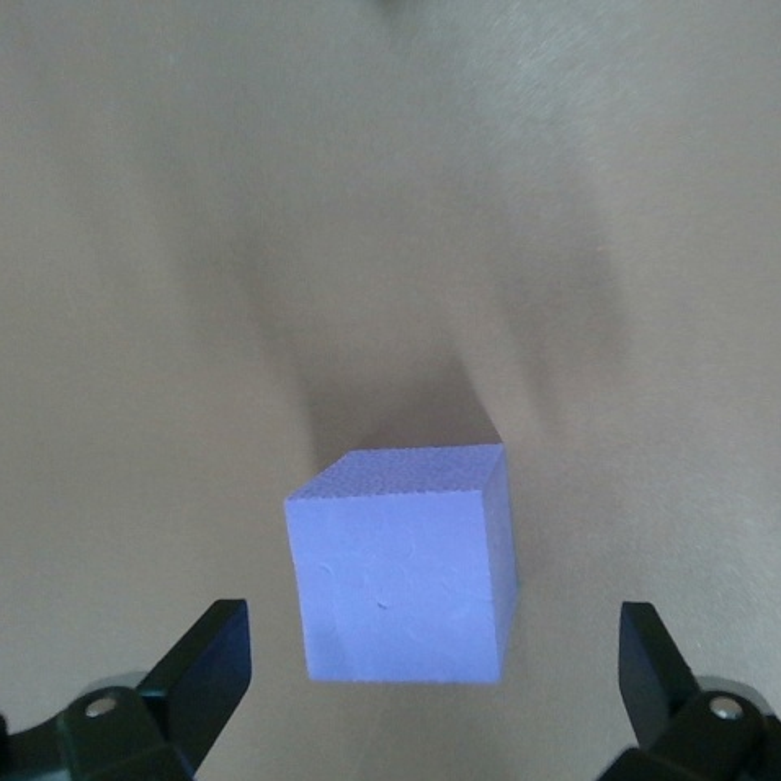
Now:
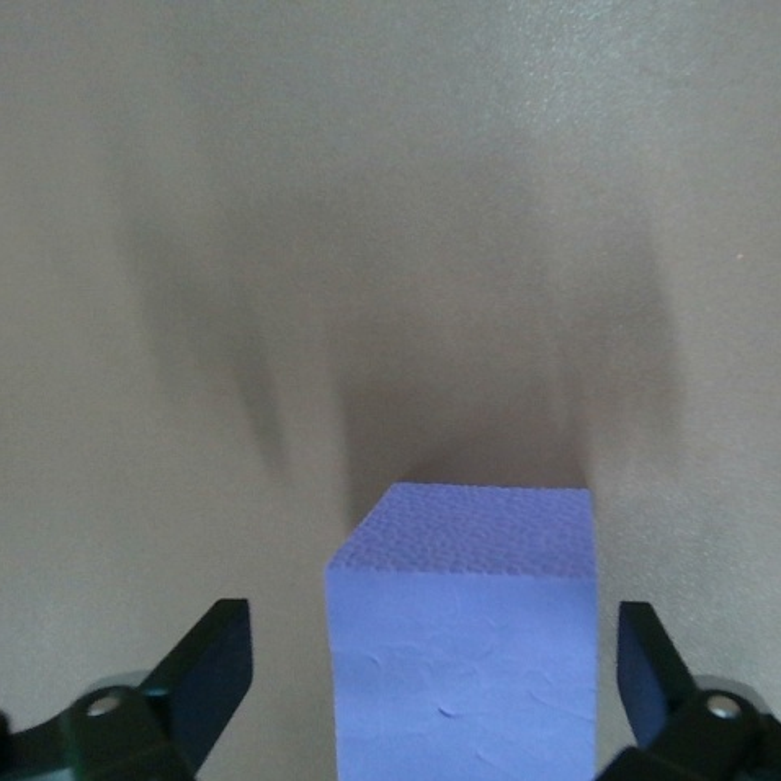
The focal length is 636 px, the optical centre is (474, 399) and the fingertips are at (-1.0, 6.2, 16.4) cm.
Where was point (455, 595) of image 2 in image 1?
[381, 512]
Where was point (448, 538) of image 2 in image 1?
[381, 477]
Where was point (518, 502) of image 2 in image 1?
[443, 455]
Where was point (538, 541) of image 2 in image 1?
[448, 474]
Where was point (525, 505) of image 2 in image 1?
[448, 456]
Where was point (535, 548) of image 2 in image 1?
[444, 477]
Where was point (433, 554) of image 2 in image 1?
[367, 487]
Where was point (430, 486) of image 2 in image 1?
[378, 450]
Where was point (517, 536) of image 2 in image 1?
[433, 473]
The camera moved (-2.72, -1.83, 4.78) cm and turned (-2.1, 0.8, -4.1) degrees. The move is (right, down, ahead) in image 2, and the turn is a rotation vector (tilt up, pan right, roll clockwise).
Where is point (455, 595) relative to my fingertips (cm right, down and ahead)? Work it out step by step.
Same point in image 1: (381, 512)
Lens distortion: small
Without the rotation = (381, 512) rotated by (2.1, -0.8, 4.1) degrees = (365, 481)
Disparity in y = 481 - 595 = -114 px
Pixels from centre = 481 - 399 = 82 px
Depth = (focal length * move down - pixels from centre * move ahead) / disparity = (636 * (-1.83) - 82 * 4.78) / (-114) = (-1163.88 - 391.96) / (-114) = -1555.84 / (-114) = 13.6 cm
Right of the camera = (x - centre x) * depth / focal length = (455 - 474) * 13.6 / 636 = -0.4 cm
Down from the camera = (y - centre y) * depth / focal length = (595 - 399) * 13.6 / 636 = 4.2 cm
From the fingertips = (right, down, depth) - fingertips = (-0.4, 4.2, 13.6) - (-1.0, 6.2, 16.4) = (0.6, -2.0, -2.8) cm
Between the fingers? no
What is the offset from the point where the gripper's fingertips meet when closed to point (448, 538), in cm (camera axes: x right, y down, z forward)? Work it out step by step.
Same point in image 1: (381, 477)
Lens distortion: small
Without the rotation = (381, 477) rotated by (2.1, -0.8, 4.1) degrees = (368, 446)
Disparity in y = 446 - 538 = -92 px
Pixels from centre = 446 - 399 = 47 px
Depth = (focal length * move down - pixels from centre * move ahead) / disparity = (636 * (-1.83) - 47 * 4.78) / (-92) = (-1163.88 - 224.66) / (-92) = -1388.54 / (-92) = 15.1 cm
Right of the camera = (x - centre x) * depth / focal length = (448 - 474) * 15.1 / 636 = -0.6 cm
Down from the camera = (y - centre y) * depth / focal length = (538 - 399) * 15.1 / 636 = 3.3 cm
From the fingertips = (right, down, depth) - fingertips = (-0.6, 3.3, 15.1) - (-1.0, 6.2, 16.4) = (0.4, -2.9, -1.3) cm
Between the fingers? no
